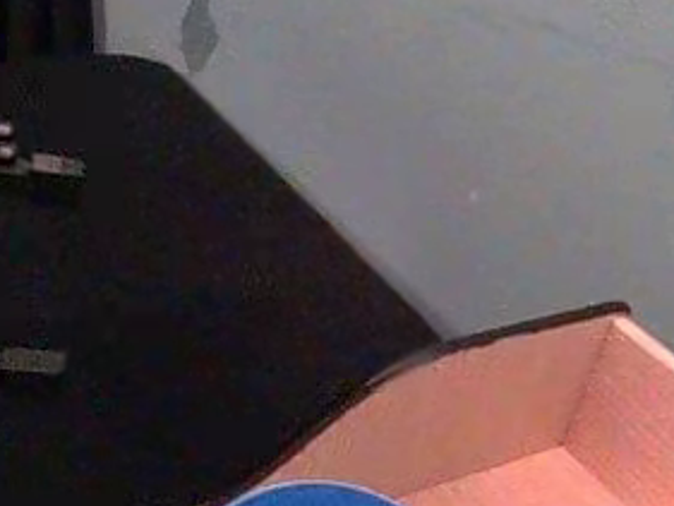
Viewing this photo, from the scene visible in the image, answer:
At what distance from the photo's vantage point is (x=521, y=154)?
45.2 cm

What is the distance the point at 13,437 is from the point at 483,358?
9.02 inches

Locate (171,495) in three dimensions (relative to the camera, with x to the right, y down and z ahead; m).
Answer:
(-0.069, 0.102, 0.385)

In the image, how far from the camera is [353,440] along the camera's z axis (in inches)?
10.31

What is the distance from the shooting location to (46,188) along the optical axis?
320 mm

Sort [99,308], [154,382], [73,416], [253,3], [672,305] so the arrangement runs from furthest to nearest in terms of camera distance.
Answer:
1. [253,3]
2. [99,308]
3. [154,382]
4. [73,416]
5. [672,305]

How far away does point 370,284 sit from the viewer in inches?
21.67

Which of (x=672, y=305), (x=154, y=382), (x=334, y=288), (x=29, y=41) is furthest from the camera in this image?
(x=29, y=41)

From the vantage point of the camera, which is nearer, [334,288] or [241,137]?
[334,288]

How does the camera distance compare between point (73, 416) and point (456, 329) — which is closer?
point (73, 416)

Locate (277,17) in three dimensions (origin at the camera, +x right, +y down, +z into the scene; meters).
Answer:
(-0.040, -0.153, 0.634)

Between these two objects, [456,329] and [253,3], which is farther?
[253,3]

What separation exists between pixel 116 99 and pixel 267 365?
0.334 metres

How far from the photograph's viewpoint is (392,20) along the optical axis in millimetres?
523

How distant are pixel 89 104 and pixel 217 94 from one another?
96mm

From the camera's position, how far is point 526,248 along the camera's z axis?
18.03 inches

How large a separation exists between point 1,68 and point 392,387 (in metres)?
0.591

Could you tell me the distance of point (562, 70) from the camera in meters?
0.422

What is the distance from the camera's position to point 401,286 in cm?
55.5

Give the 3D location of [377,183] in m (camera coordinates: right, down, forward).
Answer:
(0.023, -0.040, 0.563)

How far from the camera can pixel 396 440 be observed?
10.70 inches

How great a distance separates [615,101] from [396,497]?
200 millimetres
